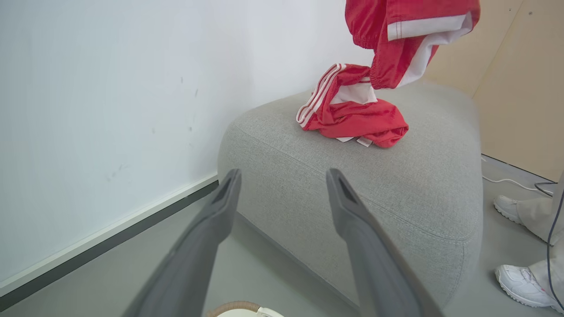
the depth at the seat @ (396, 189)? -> 0.349 m
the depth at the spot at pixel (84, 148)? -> 0.401 m
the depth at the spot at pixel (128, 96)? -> 0.424 m
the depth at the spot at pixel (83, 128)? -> 0.387 m
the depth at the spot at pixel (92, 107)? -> 0.385 m
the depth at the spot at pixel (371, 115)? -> 0.408 m
